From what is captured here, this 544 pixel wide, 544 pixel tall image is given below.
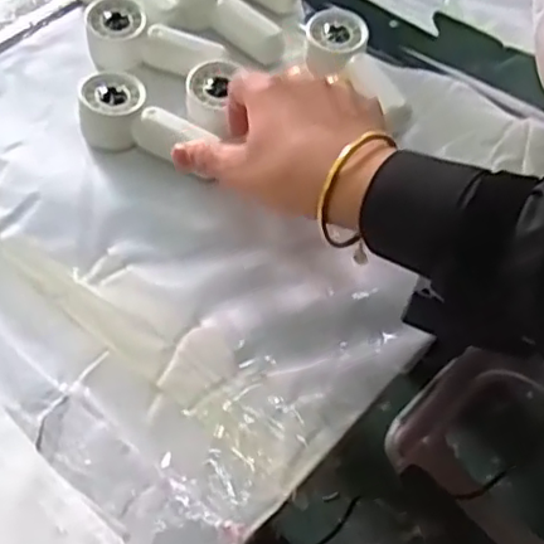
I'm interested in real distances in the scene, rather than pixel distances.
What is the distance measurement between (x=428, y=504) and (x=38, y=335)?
86.5 centimetres

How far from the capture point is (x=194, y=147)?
1.518 feet

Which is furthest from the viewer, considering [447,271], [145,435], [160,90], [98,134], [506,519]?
[506,519]

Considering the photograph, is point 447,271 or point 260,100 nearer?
point 447,271

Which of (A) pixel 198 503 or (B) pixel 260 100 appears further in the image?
(B) pixel 260 100

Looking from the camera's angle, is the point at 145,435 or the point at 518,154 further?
the point at 518,154

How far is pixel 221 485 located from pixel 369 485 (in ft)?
2.691

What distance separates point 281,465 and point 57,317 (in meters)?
0.162

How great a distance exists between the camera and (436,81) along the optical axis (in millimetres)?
599

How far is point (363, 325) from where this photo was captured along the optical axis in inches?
17.85

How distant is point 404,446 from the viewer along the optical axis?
3.645ft

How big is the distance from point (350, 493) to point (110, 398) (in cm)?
80.0

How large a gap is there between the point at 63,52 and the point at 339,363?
335 mm

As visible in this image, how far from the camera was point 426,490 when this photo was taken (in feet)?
3.740

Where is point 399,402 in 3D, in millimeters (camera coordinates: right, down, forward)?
(218, 223, 1247)

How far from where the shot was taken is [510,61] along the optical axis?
689 millimetres

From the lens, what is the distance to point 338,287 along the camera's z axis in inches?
18.42

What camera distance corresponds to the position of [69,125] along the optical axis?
0.534 meters

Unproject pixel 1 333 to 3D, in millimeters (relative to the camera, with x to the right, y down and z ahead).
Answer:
(-162, 37, 431)

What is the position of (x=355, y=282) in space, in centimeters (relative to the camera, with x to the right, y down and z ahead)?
(5.4, 0.7, 47.0)

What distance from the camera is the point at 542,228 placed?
319mm

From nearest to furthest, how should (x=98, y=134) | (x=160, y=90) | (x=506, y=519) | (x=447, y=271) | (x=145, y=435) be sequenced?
1. (x=447, y=271)
2. (x=145, y=435)
3. (x=98, y=134)
4. (x=160, y=90)
5. (x=506, y=519)

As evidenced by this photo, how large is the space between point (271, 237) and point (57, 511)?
22.2cm
